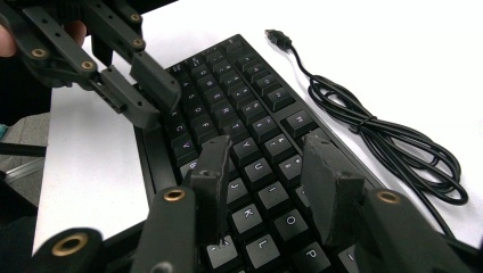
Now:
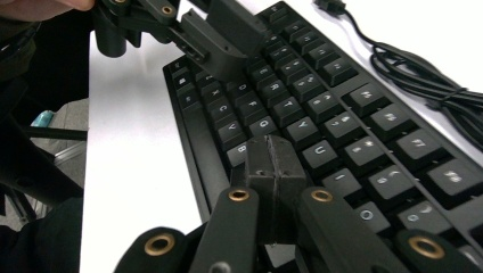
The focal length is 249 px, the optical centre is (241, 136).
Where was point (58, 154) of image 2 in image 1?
[11, 171]
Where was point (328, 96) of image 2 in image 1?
[269, 120]
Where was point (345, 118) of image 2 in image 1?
[281, 139]
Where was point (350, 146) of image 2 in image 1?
[283, 162]
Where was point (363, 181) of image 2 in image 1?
[291, 192]
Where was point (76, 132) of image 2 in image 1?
[34, 148]
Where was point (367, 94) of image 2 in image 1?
[300, 119]
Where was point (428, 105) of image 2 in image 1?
[350, 129]
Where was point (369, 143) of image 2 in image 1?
[298, 161]
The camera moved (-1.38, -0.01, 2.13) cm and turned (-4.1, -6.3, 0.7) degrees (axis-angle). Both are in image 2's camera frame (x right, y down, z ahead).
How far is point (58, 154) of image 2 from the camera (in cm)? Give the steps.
In image 1: (11, 171)
Lens distortion: small
Without the rotation = (11, 171) rotated by (4.1, 6.3, -0.7) degrees = (59, 153)
Parallax in x = 59 − 58 = 1 px, too small to triangulate
Estimated depth ≈ 127.0 cm
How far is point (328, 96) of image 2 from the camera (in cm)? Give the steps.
In image 1: (269, 120)
Lens distortion: small
Without the rotation = (269, 120) rotated by (4.1, 6.3, -0.7) degrees = (297, 101)
Parallax in x = 297 − 328 = -31 px
Pixels from centre = 297 − 241 = 56 px
Depth = (focal length × move right − pixels from centre × move ahead) ÷ parallax = (249 × (-1.38) − 56 × 2.13) ÷ (-31) = (-343.62 − 119.28) ÷ (-31) = -462.9 ÷ (-31) = 14.9 cm
